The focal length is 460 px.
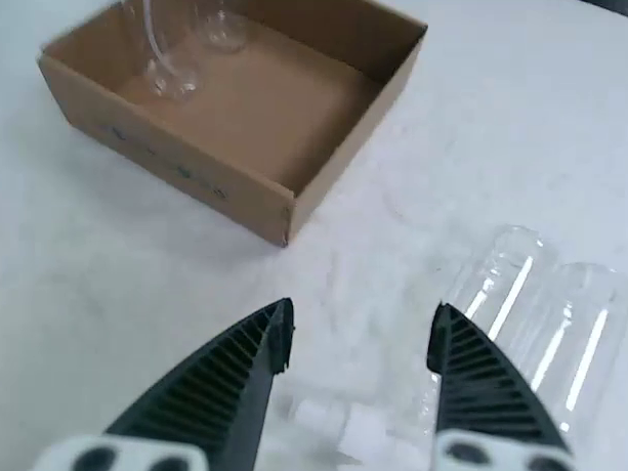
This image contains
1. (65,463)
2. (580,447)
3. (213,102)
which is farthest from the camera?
(213,102)

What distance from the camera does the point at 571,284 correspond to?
0.266m

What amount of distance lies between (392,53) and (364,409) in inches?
8.63

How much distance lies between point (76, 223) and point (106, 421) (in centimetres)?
10.4

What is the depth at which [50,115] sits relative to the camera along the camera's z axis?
28.0cm

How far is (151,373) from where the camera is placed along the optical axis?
217 millimetres

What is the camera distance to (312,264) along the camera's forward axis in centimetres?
25.4

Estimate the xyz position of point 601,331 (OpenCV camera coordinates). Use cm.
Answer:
(16.1, 5.4, 25.5)

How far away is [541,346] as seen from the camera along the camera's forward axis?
247 mm

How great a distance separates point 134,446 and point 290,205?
149 millimetres

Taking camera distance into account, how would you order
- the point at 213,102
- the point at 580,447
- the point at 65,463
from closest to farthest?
the point at 65,463, the point at 580,447, the point at 213,102

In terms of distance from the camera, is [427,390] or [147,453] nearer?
[147,453]

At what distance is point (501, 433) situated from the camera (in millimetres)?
79

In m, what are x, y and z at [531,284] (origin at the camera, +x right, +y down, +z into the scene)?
(0.125, 0.028, 0.263)

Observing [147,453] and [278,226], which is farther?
[278,226]

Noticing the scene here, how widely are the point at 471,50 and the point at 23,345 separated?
1.153ft

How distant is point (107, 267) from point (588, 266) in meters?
0.271

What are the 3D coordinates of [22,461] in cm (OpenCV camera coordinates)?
(-12.3, 9.5, 19.4)

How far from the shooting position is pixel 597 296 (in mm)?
265

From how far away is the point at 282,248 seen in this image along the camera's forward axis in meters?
0.256

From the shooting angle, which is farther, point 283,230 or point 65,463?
point 283,230

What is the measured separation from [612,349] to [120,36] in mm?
329

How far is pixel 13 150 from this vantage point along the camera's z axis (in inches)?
10.46
